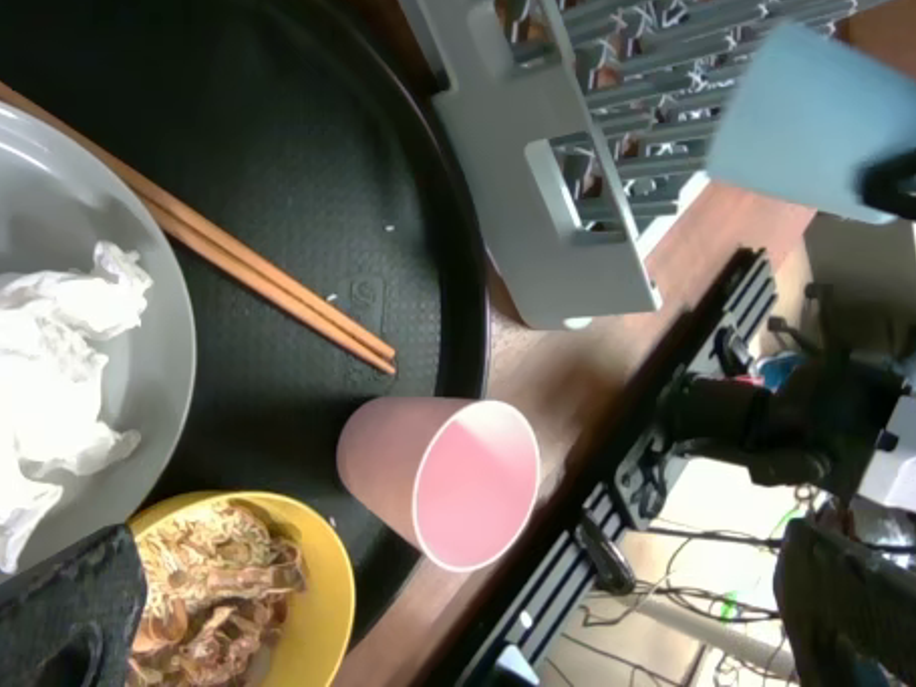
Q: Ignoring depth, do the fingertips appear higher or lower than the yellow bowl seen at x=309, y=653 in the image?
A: Higher
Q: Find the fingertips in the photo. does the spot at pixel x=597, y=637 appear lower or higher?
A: Lower
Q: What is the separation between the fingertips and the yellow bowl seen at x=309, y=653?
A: About 0.253 meters
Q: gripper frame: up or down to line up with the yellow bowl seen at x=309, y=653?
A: Down
